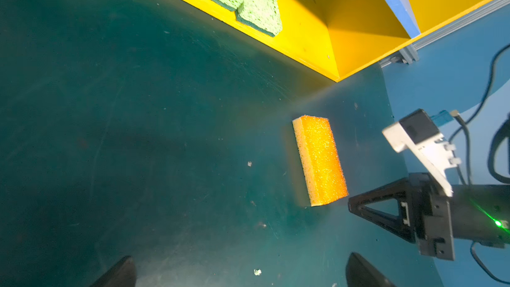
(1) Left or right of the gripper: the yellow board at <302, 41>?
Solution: right
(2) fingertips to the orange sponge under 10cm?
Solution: no
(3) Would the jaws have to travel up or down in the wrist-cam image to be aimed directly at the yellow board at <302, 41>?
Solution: up
